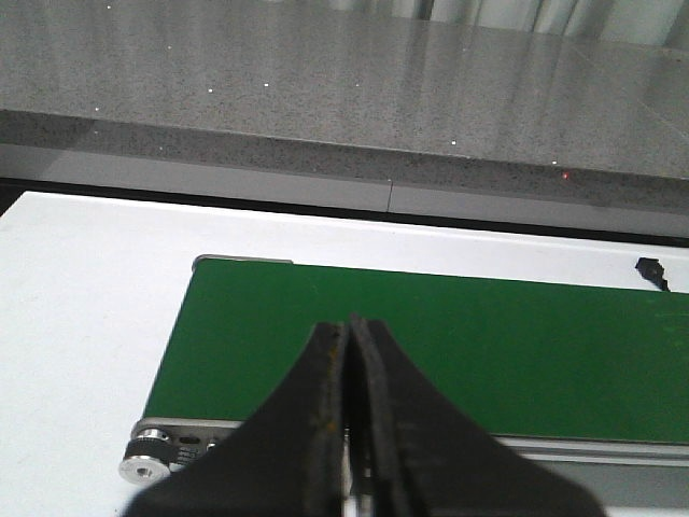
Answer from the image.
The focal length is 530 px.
**Which is the more distant of point column 360, row 442 and point column 210, row 54?**
point column 210, row 54

**Which is the more distant of point column 342, row 368 and point column 576, row 143?**
point column 576, row 143

**Which is the more distant of point column 565, row 240 and point column 367, row 442?**
point column 565, row 240

**Tell me how far into the scene point column 201, row 131 sits, measured from the camera. I need it in centimetres. Just the number.**
56.1

